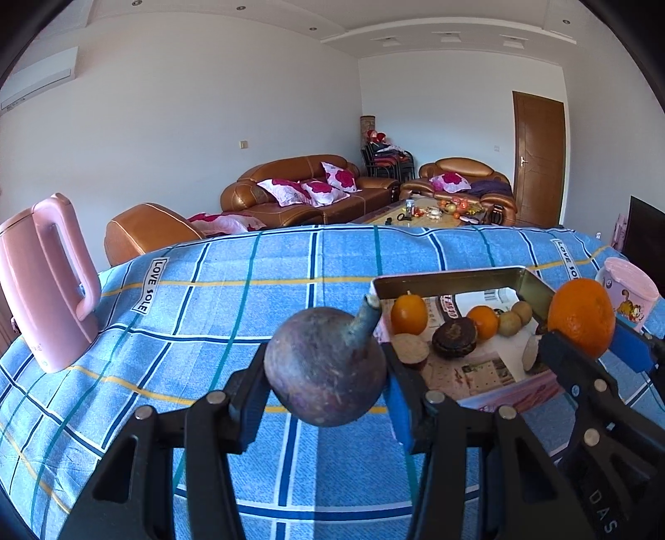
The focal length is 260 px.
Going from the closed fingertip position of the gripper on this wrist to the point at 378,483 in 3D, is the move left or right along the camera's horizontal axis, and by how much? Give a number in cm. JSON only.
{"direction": "right", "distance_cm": 3.3}

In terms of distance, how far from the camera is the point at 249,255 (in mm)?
317

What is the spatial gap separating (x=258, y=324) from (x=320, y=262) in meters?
0.103

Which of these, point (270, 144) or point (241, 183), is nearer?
point (241, 183)

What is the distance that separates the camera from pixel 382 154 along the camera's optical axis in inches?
134.63

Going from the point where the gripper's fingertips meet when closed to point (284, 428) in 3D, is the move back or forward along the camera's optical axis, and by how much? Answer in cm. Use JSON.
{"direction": "forward", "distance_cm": 2.6}

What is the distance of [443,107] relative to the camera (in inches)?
116.54

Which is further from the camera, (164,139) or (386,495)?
(164,139)

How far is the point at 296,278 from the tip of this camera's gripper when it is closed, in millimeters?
174

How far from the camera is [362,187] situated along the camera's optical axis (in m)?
3.089

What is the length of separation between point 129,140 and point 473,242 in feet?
7.887

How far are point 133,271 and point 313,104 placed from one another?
138.51 inches

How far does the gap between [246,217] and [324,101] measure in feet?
8.931

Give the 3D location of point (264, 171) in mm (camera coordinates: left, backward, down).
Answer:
(617, -2390, -1161)

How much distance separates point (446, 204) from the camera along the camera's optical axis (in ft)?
5.789

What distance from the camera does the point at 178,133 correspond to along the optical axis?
1.721m

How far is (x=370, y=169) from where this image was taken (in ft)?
11.949

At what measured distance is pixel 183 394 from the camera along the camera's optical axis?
7.24 inches

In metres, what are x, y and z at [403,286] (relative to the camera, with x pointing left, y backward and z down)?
(-0.081, -0.252, 0.002)

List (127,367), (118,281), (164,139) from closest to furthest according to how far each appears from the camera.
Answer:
(127,367), (118,281), (164,139)

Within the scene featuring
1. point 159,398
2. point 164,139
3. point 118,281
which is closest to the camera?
point 159,398

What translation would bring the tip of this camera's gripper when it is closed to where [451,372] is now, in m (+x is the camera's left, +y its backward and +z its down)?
(-0.107, -0.056, 0.040)

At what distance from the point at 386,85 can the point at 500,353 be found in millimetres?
4668

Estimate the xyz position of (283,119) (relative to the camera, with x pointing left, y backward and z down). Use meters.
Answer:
(0.504, -2.586, -1.994)

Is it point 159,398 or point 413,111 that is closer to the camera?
point 159,398

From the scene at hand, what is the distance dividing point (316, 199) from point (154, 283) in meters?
2.175

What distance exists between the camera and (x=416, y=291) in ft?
0.841
